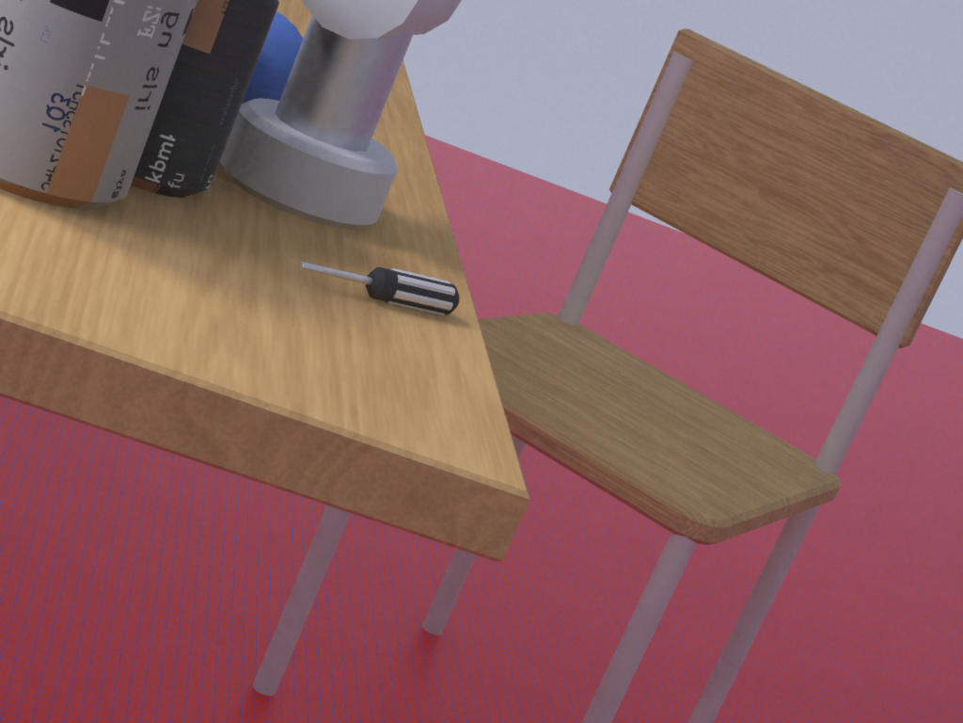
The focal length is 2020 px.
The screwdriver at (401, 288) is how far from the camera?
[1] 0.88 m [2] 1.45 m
1
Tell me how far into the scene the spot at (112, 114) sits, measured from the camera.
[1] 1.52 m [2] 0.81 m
2
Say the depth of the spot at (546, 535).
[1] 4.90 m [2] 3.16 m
2
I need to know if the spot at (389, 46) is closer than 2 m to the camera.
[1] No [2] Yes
2
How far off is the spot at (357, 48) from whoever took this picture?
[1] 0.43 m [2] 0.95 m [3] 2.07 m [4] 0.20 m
2
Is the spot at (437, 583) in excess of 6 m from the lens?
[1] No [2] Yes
1
